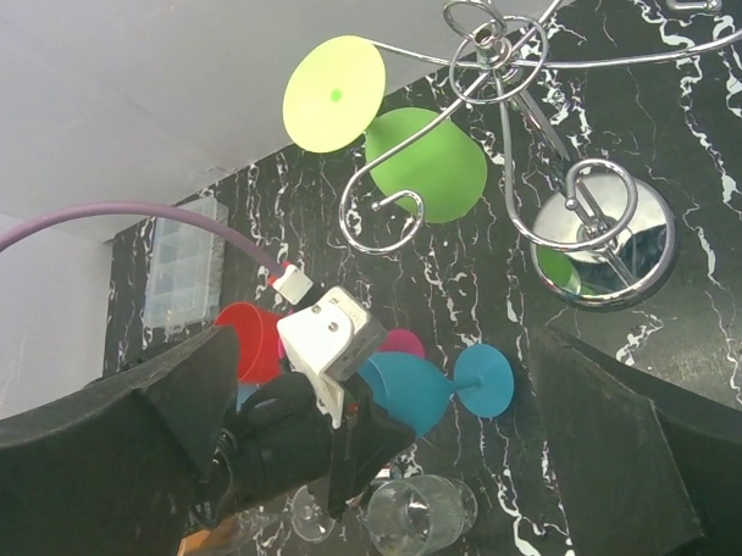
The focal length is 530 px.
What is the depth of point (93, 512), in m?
0.077
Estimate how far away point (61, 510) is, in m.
0.069
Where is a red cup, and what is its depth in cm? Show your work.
Position in the image: (253, 321)
Opposite edges: (247, 302), (247, 382)
Size in the image = 382 - 302 = 80 px
Physical size ≈ 8.8 cm
Distance from the camera = focal length * physical size / size in the image = 530 * 8.8 / 80 = 58.3 cm
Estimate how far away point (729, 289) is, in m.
0.481
